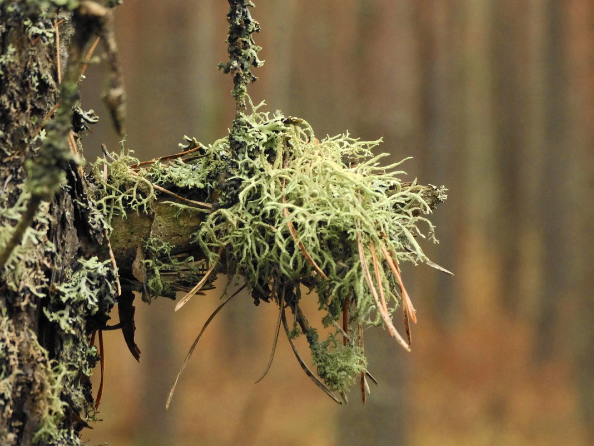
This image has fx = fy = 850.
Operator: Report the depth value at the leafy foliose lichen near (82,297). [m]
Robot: 0.231m
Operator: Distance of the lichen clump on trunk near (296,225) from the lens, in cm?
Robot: 24.7cm
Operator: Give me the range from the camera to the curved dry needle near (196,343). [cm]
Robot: 25.8cm
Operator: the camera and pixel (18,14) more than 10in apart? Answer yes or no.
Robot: no
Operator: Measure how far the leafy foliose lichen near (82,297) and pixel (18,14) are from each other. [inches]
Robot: 3.0in
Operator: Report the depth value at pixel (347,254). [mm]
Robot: 247mm
